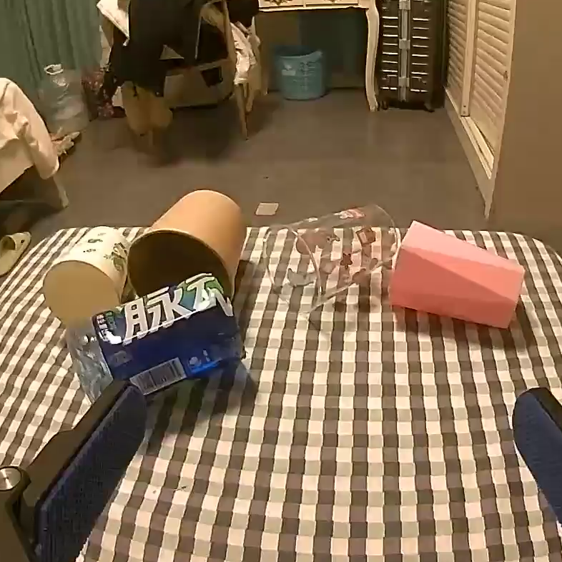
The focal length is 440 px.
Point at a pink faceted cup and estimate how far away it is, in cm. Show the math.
Position in the image: (457, 272)
Opposite edges: (395, 261), (519, 300)
Size in the image = √((519 − 395)² + (300 − 261)²) = 130 px
Physical size ≈ 9.7 cm
Distance = focal length × physical size / size in the image = 440 × 9.7 / 130 = 32.8 cm
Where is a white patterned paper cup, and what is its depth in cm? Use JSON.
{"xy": [89, 272], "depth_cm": 30.9}
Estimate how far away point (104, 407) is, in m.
0.086
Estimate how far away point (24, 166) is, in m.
1.318
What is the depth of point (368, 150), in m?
1.894
